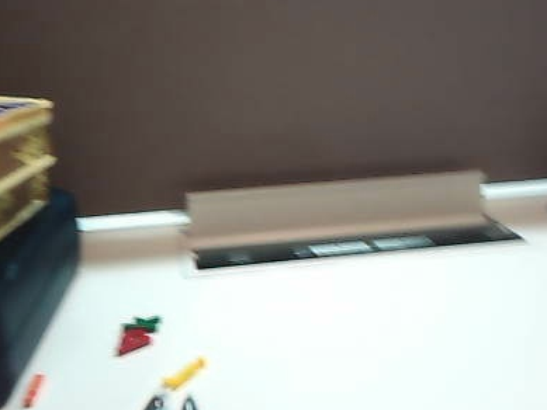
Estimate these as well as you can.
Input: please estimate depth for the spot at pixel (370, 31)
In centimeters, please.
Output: 73
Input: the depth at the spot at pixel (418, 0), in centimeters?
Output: 73
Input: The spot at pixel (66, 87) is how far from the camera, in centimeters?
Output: 69
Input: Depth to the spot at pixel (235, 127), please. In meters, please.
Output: 0.74
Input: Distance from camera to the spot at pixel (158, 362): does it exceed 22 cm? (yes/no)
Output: Yes.
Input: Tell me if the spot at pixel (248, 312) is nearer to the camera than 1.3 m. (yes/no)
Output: Yes.
